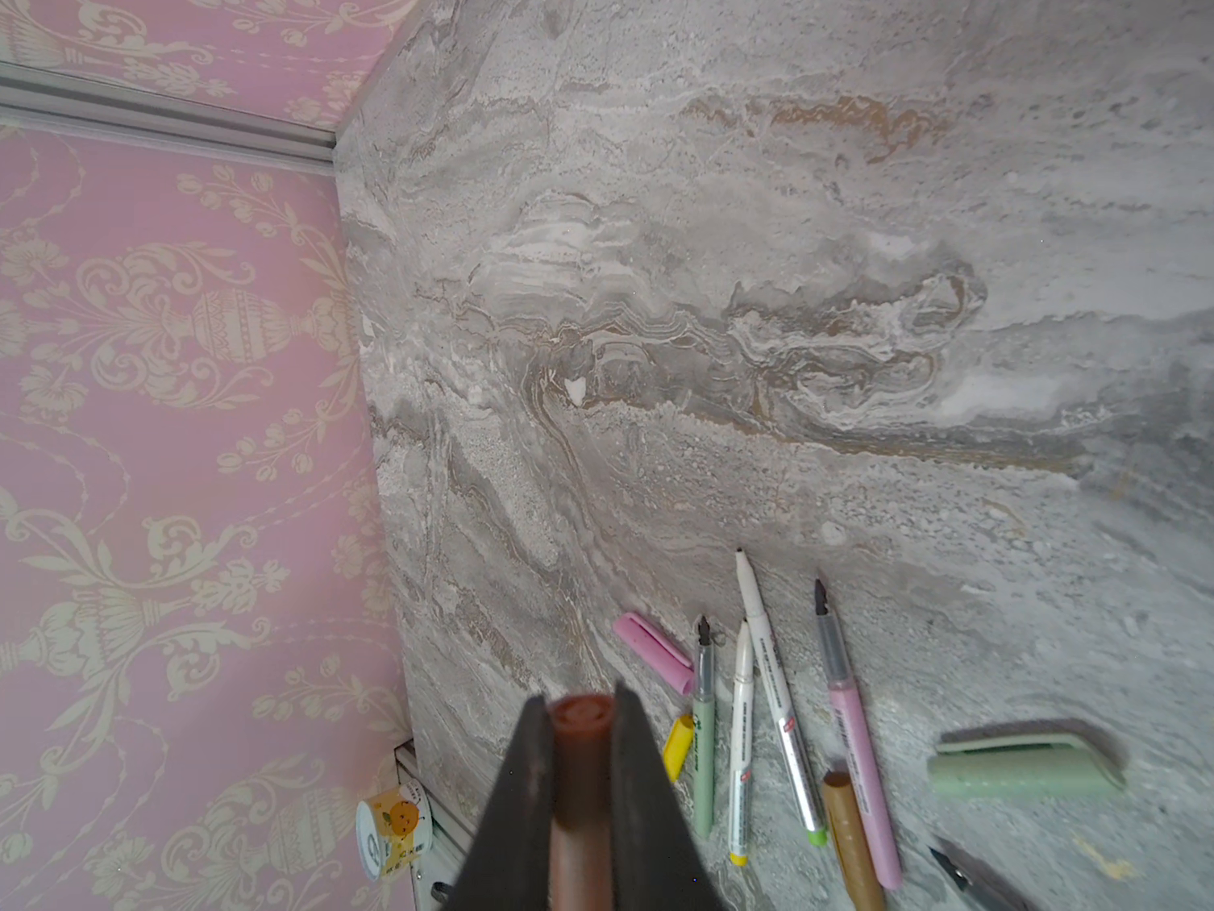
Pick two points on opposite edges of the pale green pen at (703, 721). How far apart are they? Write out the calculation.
Physical size ≈ 12.5 cm
Edges: (703, 616), (703, 838)
Size in the image = 838 - 616 = 222 px
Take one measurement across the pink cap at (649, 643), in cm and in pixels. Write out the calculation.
Physical size ≈ 5.5 cm
Edges: (621, 616), (693, 685)
Size in the image = sqrt((693 - 621)^2 + (685 - 616)^2) = 100 px
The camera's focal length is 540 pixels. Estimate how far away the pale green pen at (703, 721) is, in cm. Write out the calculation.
Depth = focal length * physical size / size in the image = 540 * 12.5 / 222 = 30.4 cm
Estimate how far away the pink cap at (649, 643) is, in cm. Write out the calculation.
Depth = focal length * physical size / size in the image = 540 * 5.5 / 100 = 29.7 cm
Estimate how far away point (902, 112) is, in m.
0.20
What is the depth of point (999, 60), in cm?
18.1
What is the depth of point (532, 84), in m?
0.36
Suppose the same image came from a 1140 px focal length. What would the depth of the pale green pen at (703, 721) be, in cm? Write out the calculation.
Depth = focal length * physical size / size in the image = 1140 * 12.5 / 222 = 64.2 cm
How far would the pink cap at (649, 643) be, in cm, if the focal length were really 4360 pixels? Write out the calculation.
Depth = focal length * physical size / size in the image = 4360 * 5.5 / 100 = 239.8 cm
